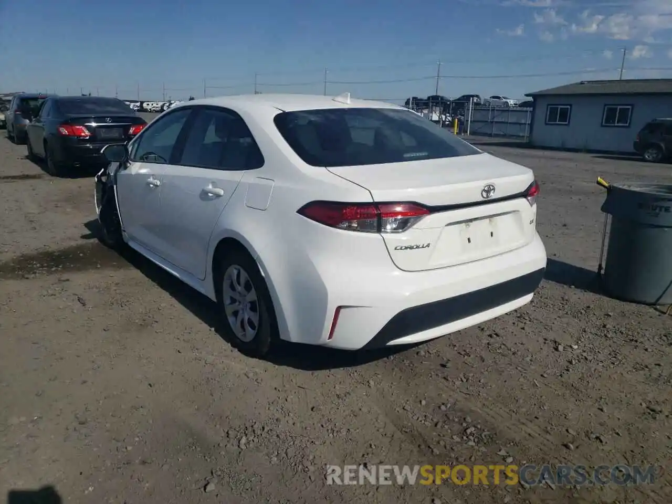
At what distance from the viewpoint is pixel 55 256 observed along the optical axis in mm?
6246

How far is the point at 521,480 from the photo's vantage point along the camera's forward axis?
2.68m

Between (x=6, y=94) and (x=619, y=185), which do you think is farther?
(x=6, y=94)

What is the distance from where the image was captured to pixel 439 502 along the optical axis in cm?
254

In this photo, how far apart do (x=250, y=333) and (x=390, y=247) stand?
128 cm

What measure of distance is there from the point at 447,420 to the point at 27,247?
5629 millimetres

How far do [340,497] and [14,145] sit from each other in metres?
22.0

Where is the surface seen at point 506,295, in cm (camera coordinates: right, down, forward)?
(108, 27, 352)

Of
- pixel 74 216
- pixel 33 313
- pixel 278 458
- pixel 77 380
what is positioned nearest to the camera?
pixel 278 458

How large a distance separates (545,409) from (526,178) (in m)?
1.42

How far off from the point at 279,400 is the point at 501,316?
2.10m

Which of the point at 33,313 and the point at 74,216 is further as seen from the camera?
the point at 74,216

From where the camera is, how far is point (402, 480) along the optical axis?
8.76 feet

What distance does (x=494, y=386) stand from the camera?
3.49 meters

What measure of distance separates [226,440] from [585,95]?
30.1 m

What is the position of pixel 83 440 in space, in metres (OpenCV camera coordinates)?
(-1.33, 0.99, 2.95)

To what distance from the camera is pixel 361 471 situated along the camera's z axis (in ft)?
8.97

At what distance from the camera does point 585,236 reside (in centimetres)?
738

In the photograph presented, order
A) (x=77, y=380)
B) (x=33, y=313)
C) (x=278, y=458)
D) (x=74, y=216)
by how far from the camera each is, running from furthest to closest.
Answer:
(x=74, y=216) → (x=33, y=313) → (x=77, y=380) → (x=278, y=458)

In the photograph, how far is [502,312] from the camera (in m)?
3.60

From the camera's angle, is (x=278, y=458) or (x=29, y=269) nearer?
(x=278, y=458)

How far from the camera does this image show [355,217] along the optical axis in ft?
9.78

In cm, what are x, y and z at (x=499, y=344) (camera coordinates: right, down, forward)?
(119, 67, 407)
